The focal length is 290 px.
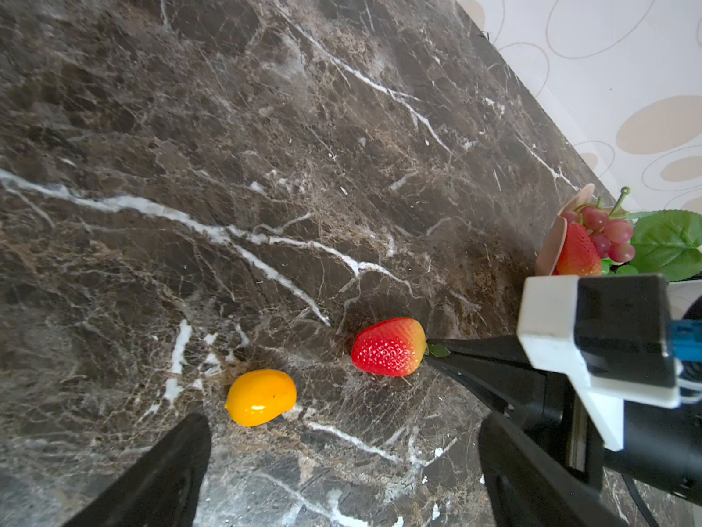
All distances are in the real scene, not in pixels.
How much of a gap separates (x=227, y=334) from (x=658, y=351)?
18.9 centimetres

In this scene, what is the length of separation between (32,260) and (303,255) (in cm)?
13.6

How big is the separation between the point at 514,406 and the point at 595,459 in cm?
3.9

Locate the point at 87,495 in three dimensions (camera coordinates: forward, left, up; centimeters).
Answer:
(13.0, 12.0, -9.8)

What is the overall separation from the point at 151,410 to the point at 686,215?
507mm

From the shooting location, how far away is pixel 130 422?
0.14m

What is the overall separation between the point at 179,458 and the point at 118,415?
95mm

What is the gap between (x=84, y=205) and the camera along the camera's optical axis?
145 millimetres

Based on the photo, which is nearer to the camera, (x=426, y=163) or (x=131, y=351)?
(x=131, y=351)

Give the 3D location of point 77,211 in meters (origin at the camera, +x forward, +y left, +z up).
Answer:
(0.143, 0.137, 0.025)

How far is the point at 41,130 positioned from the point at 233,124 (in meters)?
0.09

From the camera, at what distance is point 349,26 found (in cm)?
26.7

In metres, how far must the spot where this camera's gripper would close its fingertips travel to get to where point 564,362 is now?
0.10

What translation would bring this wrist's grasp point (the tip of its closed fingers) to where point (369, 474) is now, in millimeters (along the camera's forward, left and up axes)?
(114, -16, -88)

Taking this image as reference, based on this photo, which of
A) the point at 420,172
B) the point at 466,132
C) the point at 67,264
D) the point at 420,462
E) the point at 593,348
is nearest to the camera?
the point at 593,348

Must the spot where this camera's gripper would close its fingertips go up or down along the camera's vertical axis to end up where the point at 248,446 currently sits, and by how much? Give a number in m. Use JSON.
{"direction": "down", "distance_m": 0.048}

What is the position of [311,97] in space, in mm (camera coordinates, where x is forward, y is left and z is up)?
(232, 32, 123)

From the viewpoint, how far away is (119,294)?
14.7 cm

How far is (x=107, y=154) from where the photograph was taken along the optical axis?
154mm

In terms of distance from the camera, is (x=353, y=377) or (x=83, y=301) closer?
(x=83, y=301)

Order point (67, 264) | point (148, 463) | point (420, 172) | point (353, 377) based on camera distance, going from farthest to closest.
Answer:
1. point (420, 172)
2. point (353, 377)
3. point (67, 264)
4. point (148, 463)

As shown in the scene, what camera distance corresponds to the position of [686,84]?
416 mm

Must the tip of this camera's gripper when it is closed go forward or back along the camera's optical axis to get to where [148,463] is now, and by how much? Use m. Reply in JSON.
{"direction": "back", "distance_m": 0.024}

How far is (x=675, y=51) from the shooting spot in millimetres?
389

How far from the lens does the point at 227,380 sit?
16.9 cm

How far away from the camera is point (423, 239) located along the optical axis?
0.28 meters

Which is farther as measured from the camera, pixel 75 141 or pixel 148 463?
pixel 75 141
